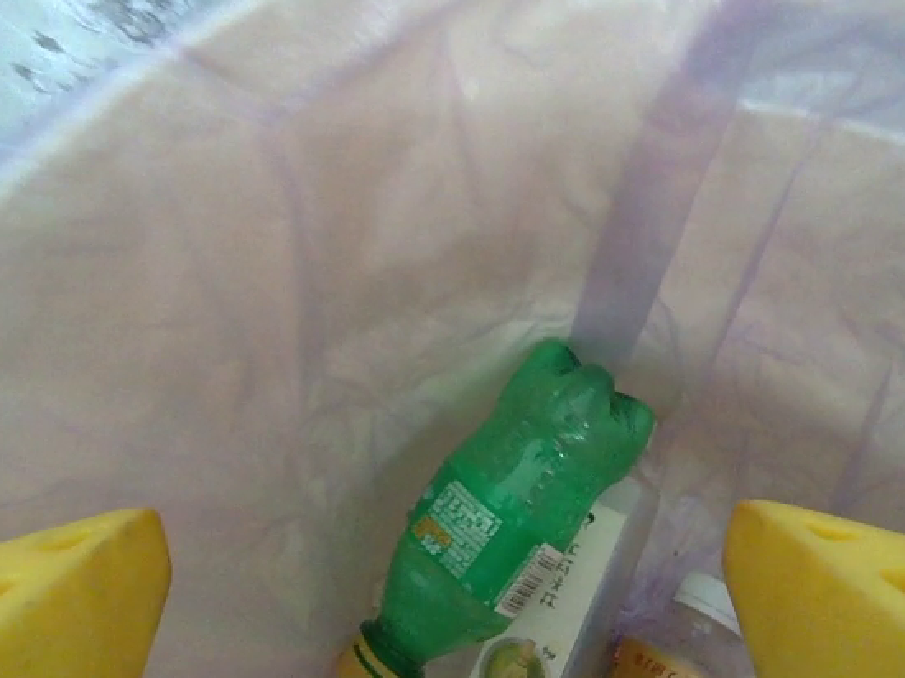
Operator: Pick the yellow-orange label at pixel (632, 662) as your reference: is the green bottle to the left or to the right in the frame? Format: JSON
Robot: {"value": "left"}
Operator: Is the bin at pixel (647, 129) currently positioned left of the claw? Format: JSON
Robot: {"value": false}
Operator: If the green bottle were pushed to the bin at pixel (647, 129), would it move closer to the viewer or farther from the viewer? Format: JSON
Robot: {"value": "closer"}
